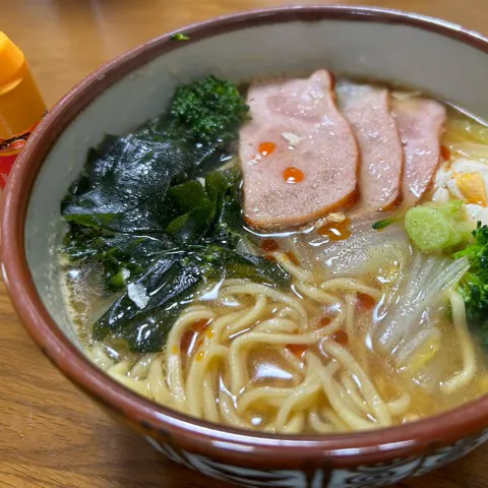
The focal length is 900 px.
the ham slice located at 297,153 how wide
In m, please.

Around 0.049 m.

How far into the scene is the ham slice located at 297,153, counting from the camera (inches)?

Around 12.0 in.

